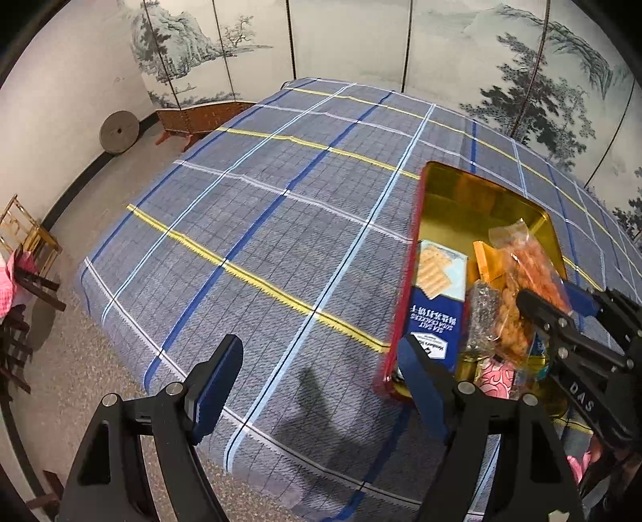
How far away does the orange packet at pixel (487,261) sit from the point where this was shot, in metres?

0.200 m

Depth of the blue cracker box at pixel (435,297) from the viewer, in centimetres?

17.4 cm

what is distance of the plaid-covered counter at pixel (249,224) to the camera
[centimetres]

25.7 cm

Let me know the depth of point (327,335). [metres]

0.194 m

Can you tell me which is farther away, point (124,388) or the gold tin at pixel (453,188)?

point (124,388)

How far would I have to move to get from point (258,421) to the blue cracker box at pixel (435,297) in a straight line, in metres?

0.166 m

